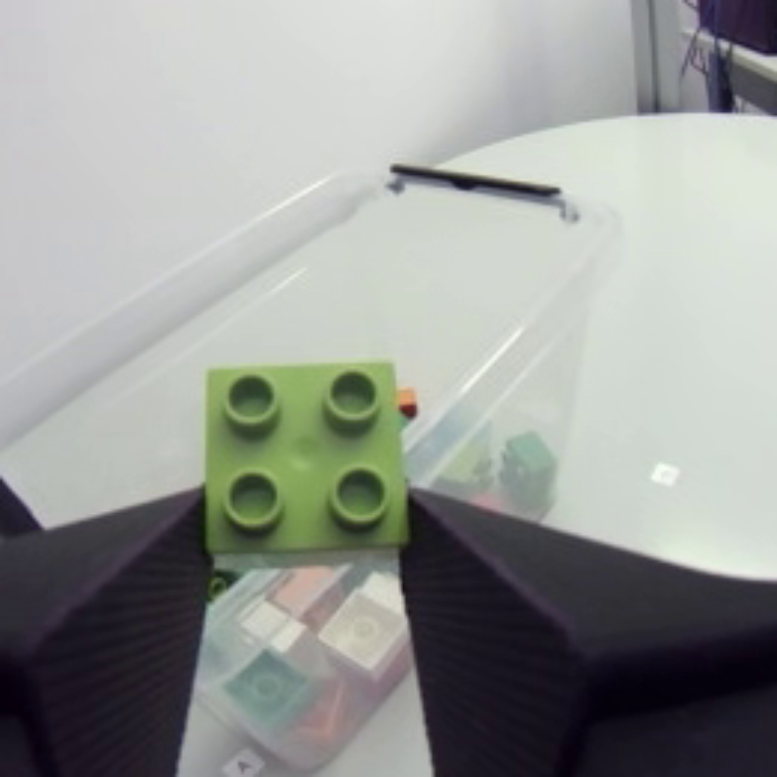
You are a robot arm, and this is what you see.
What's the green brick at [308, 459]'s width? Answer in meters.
0.031 m
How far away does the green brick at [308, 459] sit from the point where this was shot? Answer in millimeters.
102 mm
